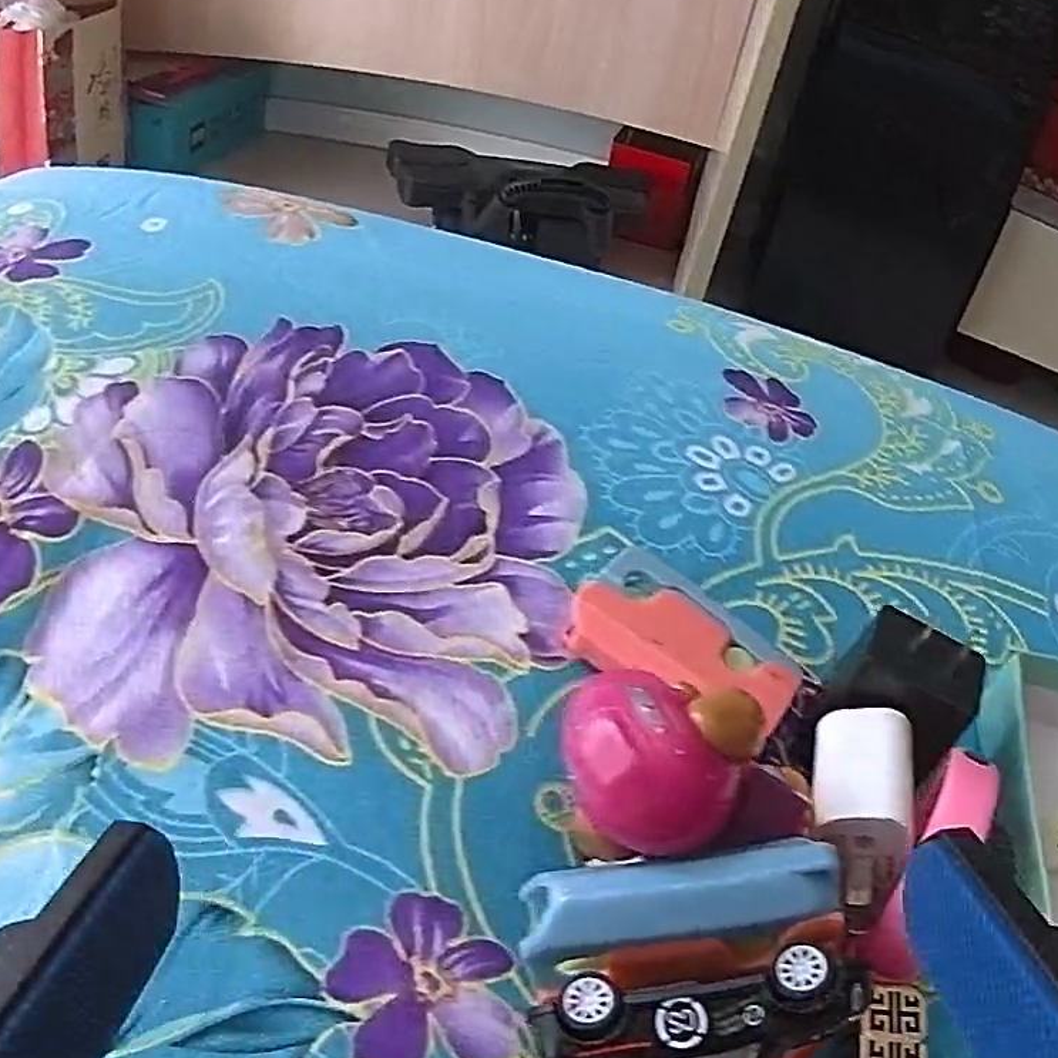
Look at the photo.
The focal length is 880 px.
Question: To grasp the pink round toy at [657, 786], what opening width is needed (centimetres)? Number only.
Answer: 3.6

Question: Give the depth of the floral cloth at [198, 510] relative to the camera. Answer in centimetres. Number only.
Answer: 27.4

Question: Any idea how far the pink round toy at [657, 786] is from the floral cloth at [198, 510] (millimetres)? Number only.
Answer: 182

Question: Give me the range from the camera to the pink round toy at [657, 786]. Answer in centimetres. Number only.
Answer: 17.0

